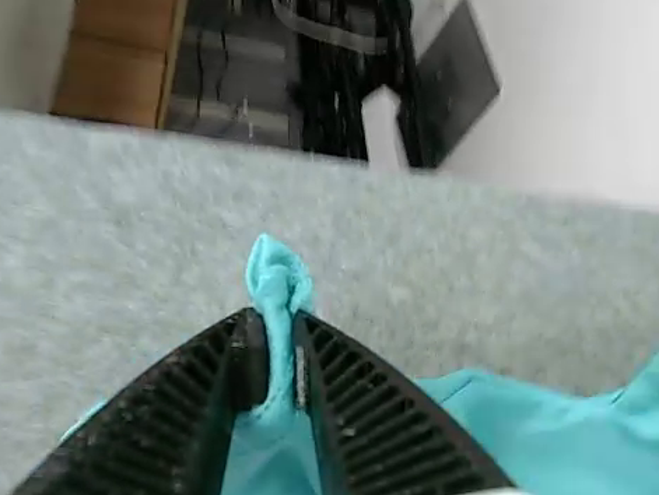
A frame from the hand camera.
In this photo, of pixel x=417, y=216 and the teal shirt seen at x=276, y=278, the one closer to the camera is the teal shirt seen at x=276, y=278.
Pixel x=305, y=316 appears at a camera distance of 135 millimeters.
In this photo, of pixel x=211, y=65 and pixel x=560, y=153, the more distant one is pixel x=211, y=65.
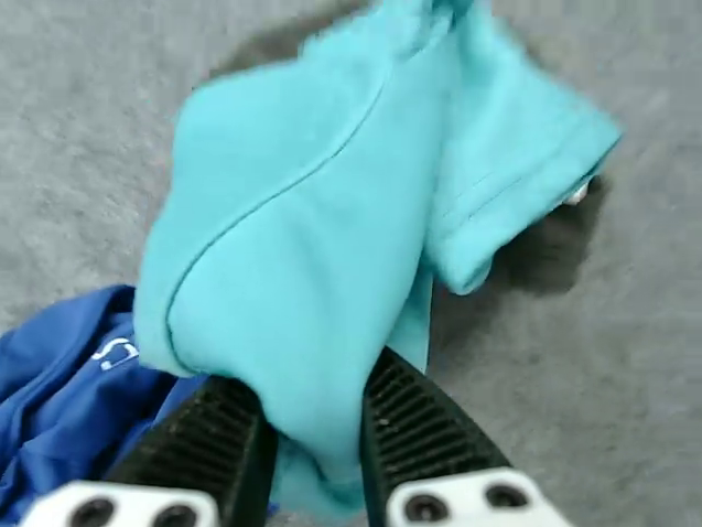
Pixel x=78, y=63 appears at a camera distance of 245 millimeters.
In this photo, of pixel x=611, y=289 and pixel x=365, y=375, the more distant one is pixel x=611, y=289.
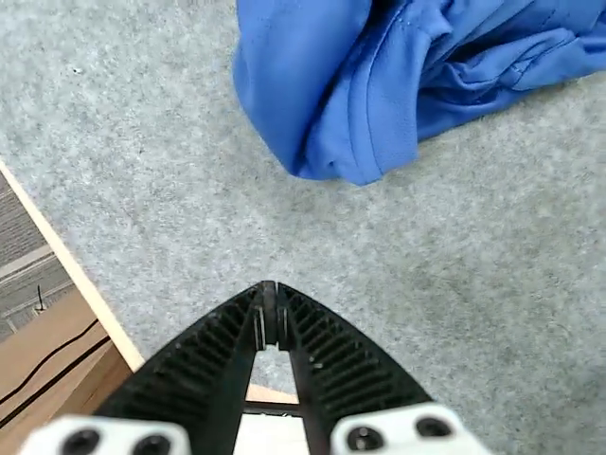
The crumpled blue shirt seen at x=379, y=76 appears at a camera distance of 154 millimeters.
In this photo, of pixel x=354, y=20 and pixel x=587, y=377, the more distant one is pixel x=587, y=377.
